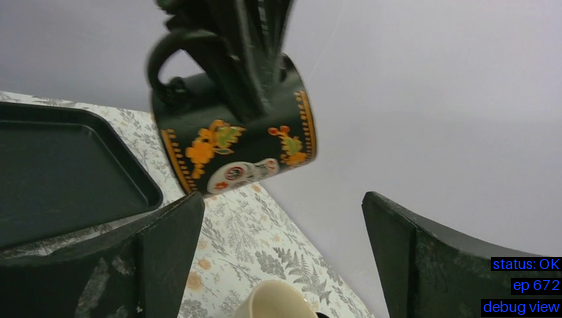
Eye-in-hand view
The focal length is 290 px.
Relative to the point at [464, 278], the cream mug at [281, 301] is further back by 10.0 inches.
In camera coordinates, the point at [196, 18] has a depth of 6.7 inches.
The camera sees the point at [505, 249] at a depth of 2.9 inches.
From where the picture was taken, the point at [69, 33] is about 20.3 inches away.
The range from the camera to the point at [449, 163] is 22.2 inches.
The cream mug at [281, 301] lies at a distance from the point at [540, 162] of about 20.0 inches.
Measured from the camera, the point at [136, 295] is 3.3 inches away.
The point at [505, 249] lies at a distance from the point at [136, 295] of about 4.1 inches.
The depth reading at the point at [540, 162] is 19.5 inches.
